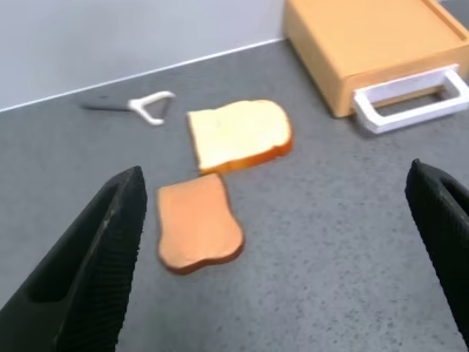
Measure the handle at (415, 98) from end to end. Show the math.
True span ≈ 15.2 cm
Edge pixels: (356, 114), (468, 85)
Span in pixels = √((468 - 356)² + (114 - 85)²) = 116 px
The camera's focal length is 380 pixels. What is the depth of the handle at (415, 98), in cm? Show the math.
Distance = focal length · true span / span in pixels = 380 · 15.2 / 116 = 49.8 cm
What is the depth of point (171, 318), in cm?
40.0
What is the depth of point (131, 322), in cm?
40.0
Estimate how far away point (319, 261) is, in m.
0.42
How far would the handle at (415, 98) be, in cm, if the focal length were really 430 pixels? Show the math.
Distance = focal length · true span / span in pixels = 430 · 15.2 / 116 = 56.3 cm
